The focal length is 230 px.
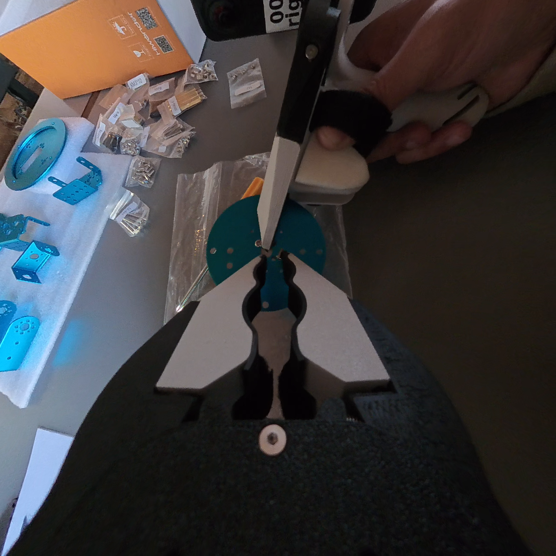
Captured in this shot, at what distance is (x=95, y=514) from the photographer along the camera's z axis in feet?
0.132

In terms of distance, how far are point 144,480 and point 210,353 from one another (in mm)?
33

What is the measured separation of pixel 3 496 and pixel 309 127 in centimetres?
43.6

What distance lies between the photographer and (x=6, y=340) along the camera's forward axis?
9.83 inches

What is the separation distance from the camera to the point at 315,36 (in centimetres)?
10.8

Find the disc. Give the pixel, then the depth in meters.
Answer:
[234, 237], 0.157 meters

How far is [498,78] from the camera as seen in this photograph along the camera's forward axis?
0.132 m

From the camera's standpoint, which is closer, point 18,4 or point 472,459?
point 472,459

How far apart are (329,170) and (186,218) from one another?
6.55 inches

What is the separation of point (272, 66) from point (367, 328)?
30.9 cm

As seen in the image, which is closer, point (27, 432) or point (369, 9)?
point (369, 9)

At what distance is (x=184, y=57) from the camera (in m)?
0.286

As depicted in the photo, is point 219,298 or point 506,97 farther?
point 506,97

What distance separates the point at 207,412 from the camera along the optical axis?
5.8cm

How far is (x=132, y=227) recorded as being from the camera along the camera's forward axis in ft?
0.861

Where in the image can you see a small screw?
[279,254]

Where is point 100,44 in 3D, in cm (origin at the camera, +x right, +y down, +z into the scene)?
(-21.9, -28.9, 28.8)

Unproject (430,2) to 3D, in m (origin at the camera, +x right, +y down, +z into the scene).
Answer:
(0.077, -0.139, 0.118)

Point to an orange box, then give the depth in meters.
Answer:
[90,39], 0.285 meters

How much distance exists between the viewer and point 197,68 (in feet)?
0.938
